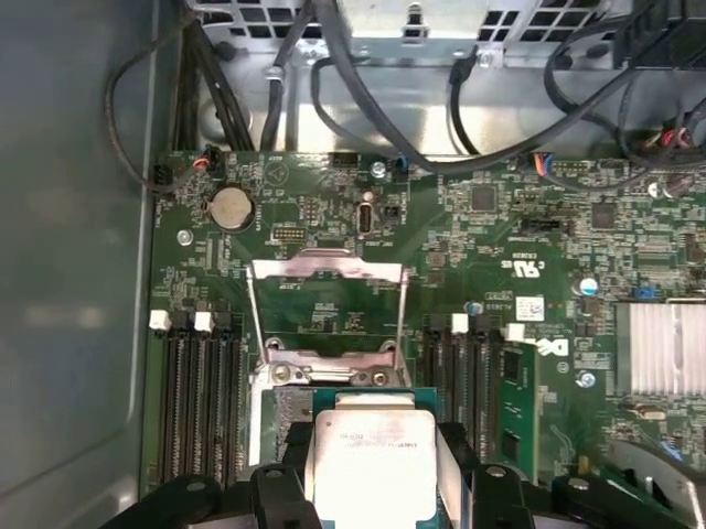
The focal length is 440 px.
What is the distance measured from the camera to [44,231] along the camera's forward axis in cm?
14.5

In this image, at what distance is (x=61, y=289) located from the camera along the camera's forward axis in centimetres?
15.5

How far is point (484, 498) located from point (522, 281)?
13.3cm

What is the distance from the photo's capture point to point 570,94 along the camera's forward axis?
0.231 metres

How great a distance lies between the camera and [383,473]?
15.2 cm

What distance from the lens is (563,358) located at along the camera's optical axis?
8.15 inches

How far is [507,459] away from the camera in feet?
0.622

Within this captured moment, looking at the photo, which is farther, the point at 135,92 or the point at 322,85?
the point at 322,85

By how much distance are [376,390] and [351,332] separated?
53mm

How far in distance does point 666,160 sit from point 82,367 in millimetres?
272

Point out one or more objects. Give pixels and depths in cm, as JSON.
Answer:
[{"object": "thin silver cpu cover", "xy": [329, 268], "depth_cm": 21.0}]

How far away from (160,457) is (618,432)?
21.7 centimetres

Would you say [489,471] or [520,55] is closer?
[489,471]

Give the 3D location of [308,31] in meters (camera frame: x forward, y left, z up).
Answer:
(0.220, 0.021, 0.121)

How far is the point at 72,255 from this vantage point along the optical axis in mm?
160

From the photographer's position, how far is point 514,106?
231mm

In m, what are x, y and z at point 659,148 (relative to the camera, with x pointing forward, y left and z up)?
(0.207, -0.148, 0.058)

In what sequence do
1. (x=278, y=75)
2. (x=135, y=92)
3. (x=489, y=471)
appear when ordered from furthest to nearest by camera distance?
(x=278, y=75)
(x=135, y=92)
(x=489, y=471)
